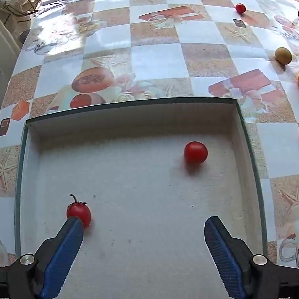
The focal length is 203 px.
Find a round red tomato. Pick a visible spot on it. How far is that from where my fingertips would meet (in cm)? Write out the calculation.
Where the fingertips would meet: at (143, 218), depth ≈ 13.1 cm
Round red tomato: at (195, 152), depth ≈ 17.2 cm
Ahead = object depth - fingertip depth = 17.2 - 13.1 = 4.1 cm
Right of the fingertips ≈ 4.5 cm
Down from the fingertips ≈ -4.6 cm
Total distance = √(ahead² + right² + down²) = √(4.1² + 4.5² + (-4.6)²) = 7.6 cm
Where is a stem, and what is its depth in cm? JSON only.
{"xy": [74, 198], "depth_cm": 18.3}
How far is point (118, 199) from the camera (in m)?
0.181
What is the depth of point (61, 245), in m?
0.083
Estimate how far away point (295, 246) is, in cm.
15.7
